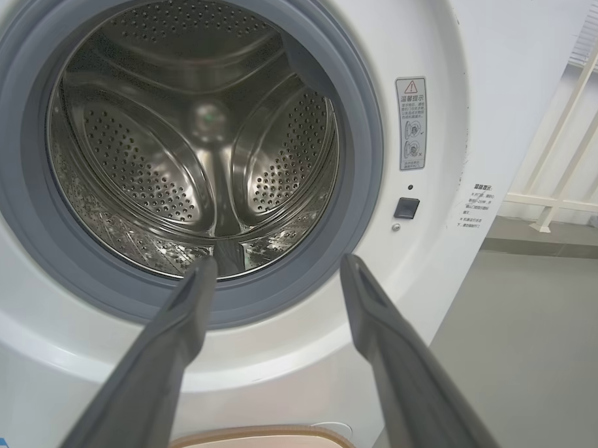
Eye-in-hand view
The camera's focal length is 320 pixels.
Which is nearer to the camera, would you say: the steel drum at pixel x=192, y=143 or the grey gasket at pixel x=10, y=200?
Closer: the grey gasket
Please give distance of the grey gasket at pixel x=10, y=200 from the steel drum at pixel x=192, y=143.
Approximately 15.4 inches.
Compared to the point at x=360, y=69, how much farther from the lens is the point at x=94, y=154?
13.1 inches.
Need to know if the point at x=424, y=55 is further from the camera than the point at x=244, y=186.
no
